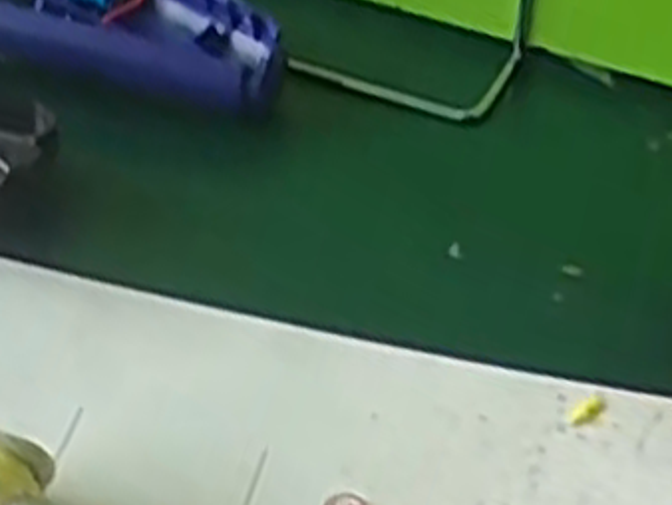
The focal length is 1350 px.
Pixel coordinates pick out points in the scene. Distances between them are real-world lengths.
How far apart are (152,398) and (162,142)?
121mm

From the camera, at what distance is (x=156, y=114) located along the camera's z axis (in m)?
0.48

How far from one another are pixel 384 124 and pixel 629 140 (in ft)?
0.29

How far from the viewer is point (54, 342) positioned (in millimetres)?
410

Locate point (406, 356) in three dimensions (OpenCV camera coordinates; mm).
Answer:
(21, 31, 408)

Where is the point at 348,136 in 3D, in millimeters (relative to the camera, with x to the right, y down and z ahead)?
(5, -43, 504)

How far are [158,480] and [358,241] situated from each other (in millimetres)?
147

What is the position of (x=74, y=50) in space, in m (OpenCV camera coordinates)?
(-0.094, -0.073, 0.489)

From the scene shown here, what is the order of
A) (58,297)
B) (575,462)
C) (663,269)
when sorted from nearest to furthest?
1. (575,462)
2. (58,297)
3. (663,269)

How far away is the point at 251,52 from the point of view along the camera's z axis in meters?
0.49

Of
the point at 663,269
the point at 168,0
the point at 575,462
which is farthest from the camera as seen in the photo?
the point at 168,0

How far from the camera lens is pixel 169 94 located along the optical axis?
48.0 centimetres

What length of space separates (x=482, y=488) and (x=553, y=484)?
0.02 metres

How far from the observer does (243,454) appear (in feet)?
1.26

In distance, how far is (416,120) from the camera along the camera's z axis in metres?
0.49

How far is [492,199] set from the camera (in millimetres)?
487

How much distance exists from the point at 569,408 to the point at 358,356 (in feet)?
0.21

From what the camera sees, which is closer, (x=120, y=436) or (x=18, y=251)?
(x=120, y=436)

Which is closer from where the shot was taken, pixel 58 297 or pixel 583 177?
pixel 58 297

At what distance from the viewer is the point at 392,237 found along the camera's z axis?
1.636ft

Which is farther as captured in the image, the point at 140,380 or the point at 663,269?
the point at 663,269

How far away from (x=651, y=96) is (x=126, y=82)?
191 millimetres

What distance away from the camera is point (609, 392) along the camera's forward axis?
0.39m
